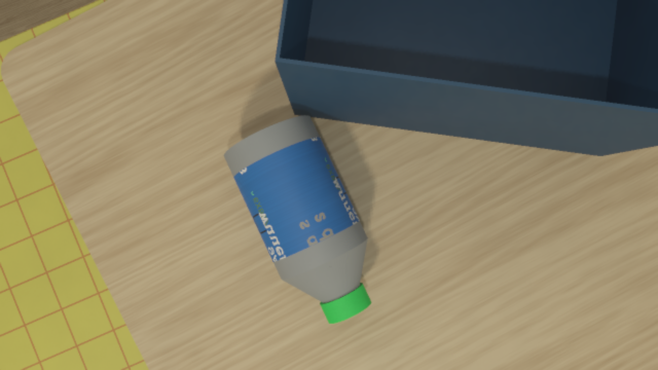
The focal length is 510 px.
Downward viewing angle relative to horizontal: 88°
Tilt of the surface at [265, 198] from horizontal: 30°
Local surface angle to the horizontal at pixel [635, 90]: 90°
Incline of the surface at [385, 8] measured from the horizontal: 0°
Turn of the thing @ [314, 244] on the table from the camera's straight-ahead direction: 27°
